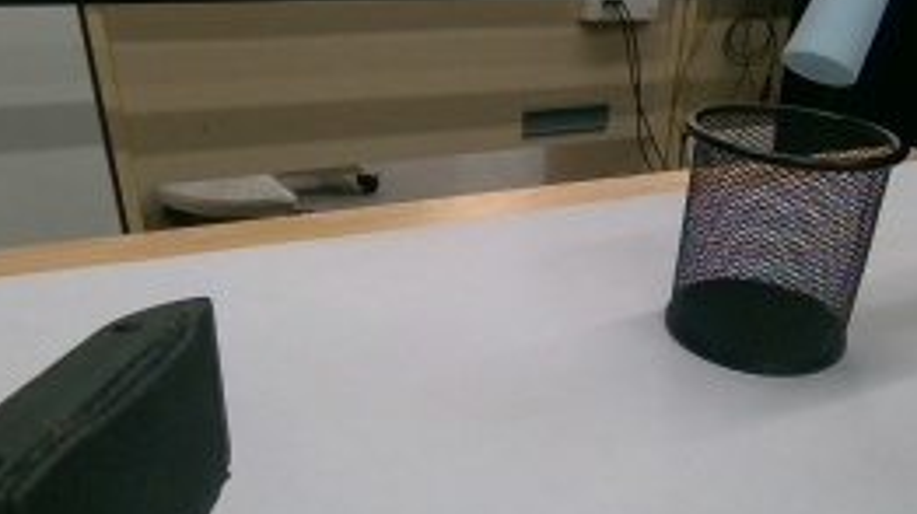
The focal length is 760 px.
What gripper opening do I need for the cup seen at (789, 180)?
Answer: 74 millimeters.
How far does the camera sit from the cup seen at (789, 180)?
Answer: 285 millimeters.
